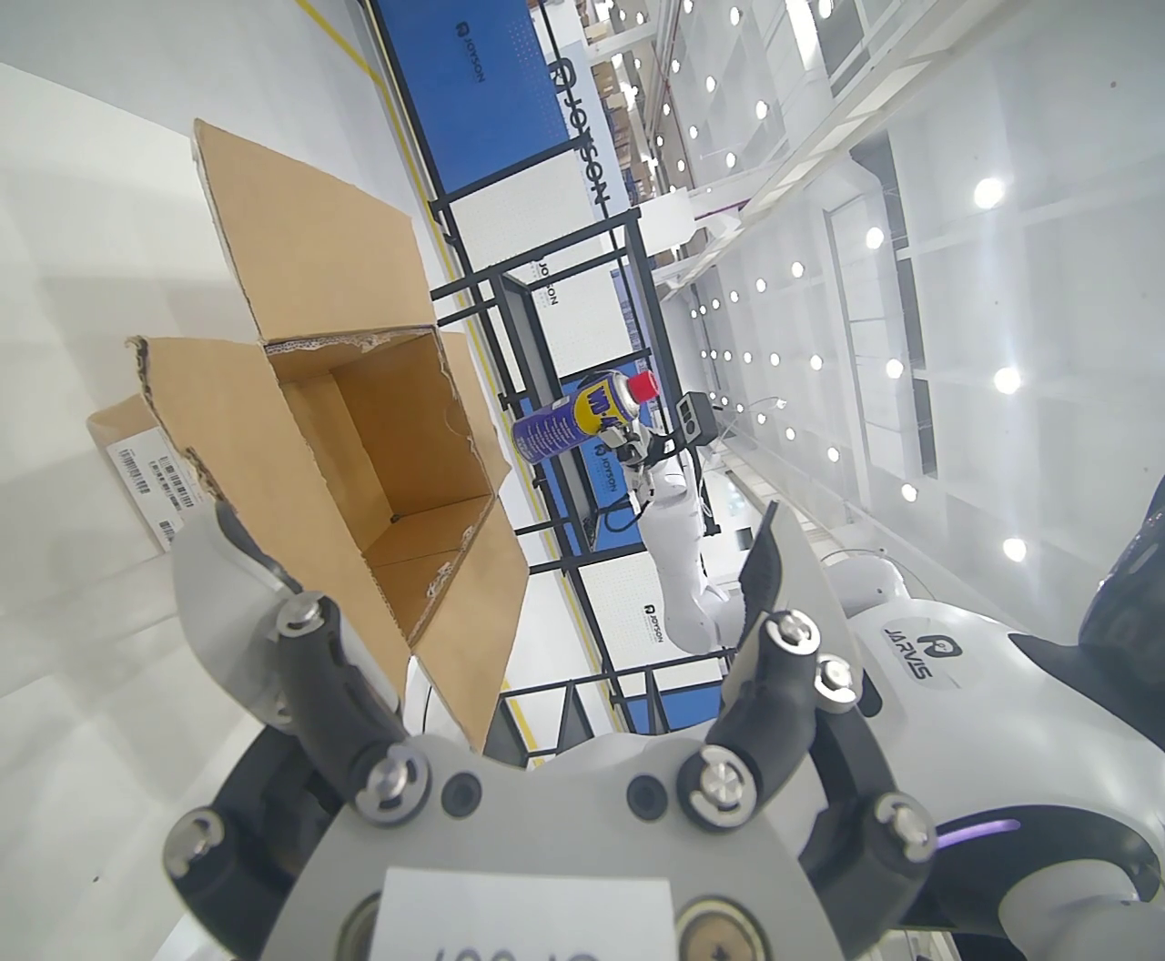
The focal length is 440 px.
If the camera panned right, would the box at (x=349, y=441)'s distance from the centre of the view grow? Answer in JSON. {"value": "yes"}
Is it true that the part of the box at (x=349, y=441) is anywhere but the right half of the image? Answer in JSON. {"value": "yes"}
